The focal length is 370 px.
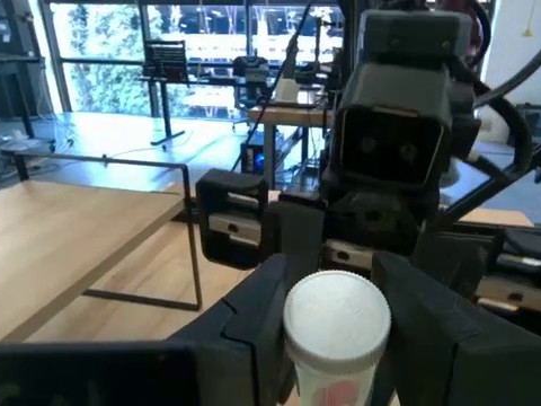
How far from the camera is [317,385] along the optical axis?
3.38 inches

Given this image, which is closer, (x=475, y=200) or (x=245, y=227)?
(x=245, y=227)

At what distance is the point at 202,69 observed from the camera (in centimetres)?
409.4

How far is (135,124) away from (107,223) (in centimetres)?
461.3

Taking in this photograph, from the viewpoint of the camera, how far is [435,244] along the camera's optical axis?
15.3cm

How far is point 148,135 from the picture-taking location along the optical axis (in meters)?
4.247

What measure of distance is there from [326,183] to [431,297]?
10.3 cm

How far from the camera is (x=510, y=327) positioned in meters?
0.060

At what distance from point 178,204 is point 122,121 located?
188.36 inches

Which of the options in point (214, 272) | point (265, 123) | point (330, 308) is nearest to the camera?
point (330, 308)

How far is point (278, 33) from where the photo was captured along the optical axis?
3881 mm

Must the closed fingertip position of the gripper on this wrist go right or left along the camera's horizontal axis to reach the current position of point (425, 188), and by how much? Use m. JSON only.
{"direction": "right", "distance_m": 0.051}

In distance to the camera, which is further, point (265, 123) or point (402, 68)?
point (265, 123)

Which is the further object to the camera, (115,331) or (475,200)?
(475,200)

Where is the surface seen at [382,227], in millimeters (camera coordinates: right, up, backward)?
(52, -11, -166)

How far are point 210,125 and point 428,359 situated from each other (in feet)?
14.583

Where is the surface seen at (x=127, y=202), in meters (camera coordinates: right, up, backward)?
(-0.142, 0.001, -0.374)

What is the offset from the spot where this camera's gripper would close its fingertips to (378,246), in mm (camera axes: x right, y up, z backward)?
(33, 0, -60)

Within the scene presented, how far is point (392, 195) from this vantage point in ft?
0.536

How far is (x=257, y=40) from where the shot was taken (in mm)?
3948

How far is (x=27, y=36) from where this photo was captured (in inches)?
145.90

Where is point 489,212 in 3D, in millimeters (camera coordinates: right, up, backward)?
(429, -18, -684)

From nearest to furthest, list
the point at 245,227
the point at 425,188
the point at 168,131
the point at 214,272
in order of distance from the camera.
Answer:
the point at 425,188, the point at 245,227, the point at 214,272, the point at 168,131

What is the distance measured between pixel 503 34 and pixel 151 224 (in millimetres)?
4938

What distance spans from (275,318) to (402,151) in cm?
10.3

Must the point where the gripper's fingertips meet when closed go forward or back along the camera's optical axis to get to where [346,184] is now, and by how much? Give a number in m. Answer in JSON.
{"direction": "forward", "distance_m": 0.060}

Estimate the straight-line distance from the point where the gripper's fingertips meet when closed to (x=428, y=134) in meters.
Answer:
0.076
